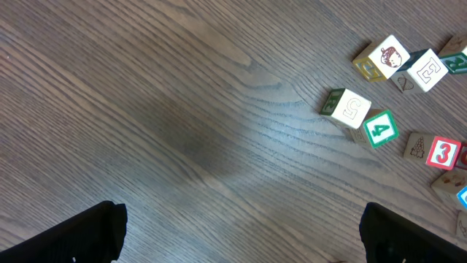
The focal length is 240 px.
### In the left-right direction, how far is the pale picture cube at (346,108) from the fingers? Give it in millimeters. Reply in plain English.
Measured left/right from the fingertips, the pale picture cube at (346,108) sits 107 millimeters to the right.

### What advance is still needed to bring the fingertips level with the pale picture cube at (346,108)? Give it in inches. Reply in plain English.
Moving straight along its axis, the tool tip reaches the level of the pale picture cube at (346,108) after 5.6 inches.

